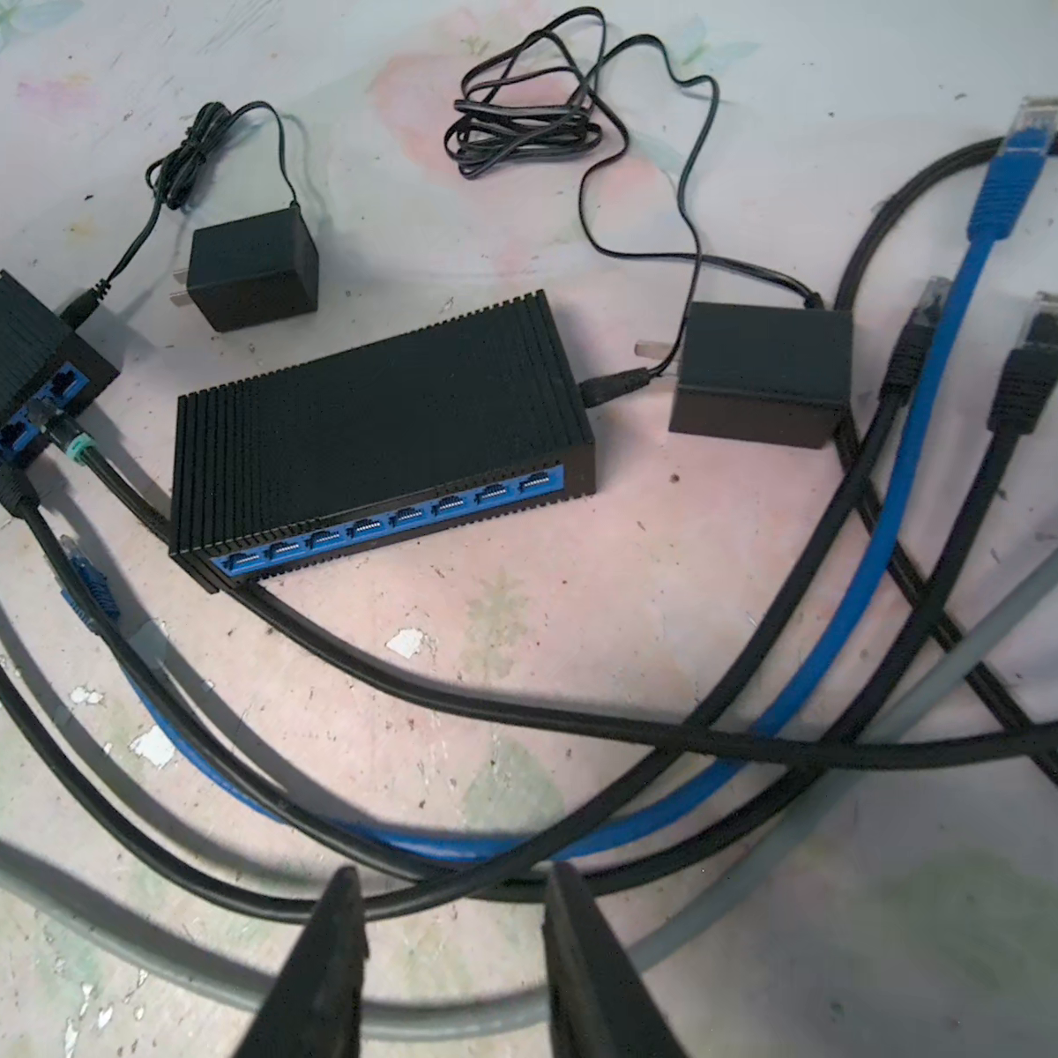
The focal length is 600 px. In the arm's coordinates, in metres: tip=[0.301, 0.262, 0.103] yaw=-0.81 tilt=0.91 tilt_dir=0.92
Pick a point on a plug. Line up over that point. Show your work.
Plug: pixel (256, 255)
Going straight down, the gripper lands at: (495, 873)
Gap right in the image ≈ -0.089 m
Gap up in the image ≈ 0.216 m
Image right, in the arm's axes = (cos(yaw), sin(yaw)) = (cos(-0.81), sin(-0.81)) = (0.689, -0.724)
Image up, in the arm's axes = (-sin(yaw), cos(yaw)) = (0.724, 0.689)
Move = gap right × image right + gap up × image up = -0.089 × (0.689, -0.724) + 0.216 × (0.724, 0.689) = (0.095, 0.213) m
Target = tip + move = (0.301, 0.262) + (0.095, 0.213) = (0.396, 0.475) m
Distance to move = √(0.095² + 0.213²) = 0.233 m
Lined up before moving (within 0.02 m)? 0.233 ≥ 0.02, so no
